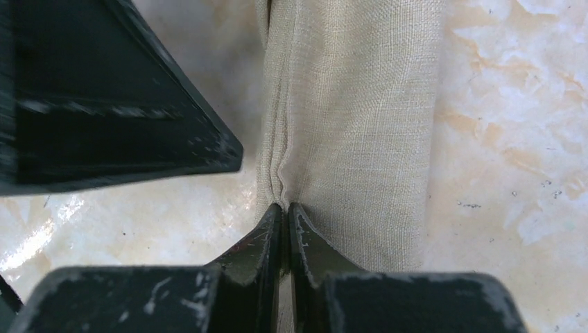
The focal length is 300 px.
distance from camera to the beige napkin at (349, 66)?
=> 14.1 cm
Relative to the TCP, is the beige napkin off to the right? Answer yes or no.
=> yes
